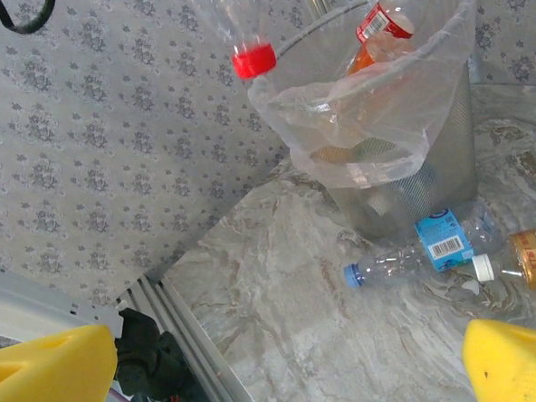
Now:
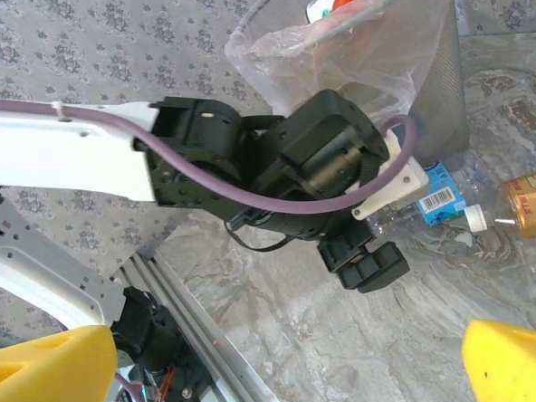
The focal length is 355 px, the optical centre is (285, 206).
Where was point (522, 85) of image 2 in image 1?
[530, 137]
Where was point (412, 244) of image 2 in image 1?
[419, 287]
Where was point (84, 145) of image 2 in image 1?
moved
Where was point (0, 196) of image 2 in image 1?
moved
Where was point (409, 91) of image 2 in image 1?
[423, 145]
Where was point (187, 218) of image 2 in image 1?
[197, 244]
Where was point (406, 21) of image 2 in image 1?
[422, 83]
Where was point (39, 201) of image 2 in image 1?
[55, 221]
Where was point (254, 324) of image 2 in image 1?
[260, 358]
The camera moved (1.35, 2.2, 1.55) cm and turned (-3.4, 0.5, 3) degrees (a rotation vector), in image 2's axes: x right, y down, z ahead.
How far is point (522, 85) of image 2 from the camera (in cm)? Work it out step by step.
In image 1: (530, 137)
Lens distortion: small
With the camera's turn undone = (530, 137) rotated by (3.4, -0.5, -3) degrees = (524, 103)
Parallax in y = 103 - 85 = 18 px
Pixels from centre = 103 - 206 = -103 px
Depth = (focal length * move down - pixels from centre * move ahead) / parallax = (355 * 2.2 - (-103) * 1.55) / 18 = (781 - (-159.65)) / 18 = 940.65 / 18 = 52.3 cm
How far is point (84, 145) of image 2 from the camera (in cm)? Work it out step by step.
In image 1: it moved, so can't triangulate
Estimated depth ~ 23.6 cm
